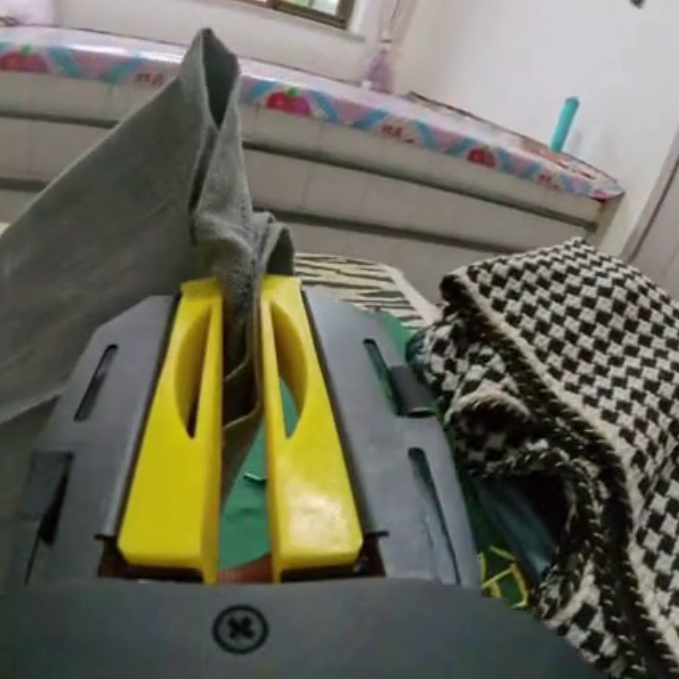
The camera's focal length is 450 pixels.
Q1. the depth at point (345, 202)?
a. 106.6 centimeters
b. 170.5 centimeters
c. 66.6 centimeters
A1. b.

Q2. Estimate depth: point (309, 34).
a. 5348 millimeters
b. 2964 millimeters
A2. b.

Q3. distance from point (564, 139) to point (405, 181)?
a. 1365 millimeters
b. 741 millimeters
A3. a.

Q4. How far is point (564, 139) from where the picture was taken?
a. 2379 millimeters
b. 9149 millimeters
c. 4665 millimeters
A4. a.

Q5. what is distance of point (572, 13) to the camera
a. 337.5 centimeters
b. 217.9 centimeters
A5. b.

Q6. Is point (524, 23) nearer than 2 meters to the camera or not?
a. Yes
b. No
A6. b.

